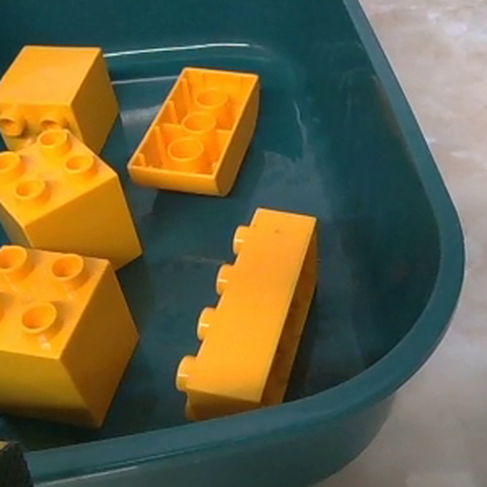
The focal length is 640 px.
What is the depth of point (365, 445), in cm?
17.4
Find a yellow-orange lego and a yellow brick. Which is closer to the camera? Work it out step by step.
Yellow-orange lego: at (41, 336), depth ≈ 15.3 cm
Yellow brick: at (56, 87), depth ≈ 23.7 cm
Comparison: 15.3 < 23.7
Answer: yellow-orange lego
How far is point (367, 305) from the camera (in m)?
0.21
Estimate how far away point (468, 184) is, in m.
0.26
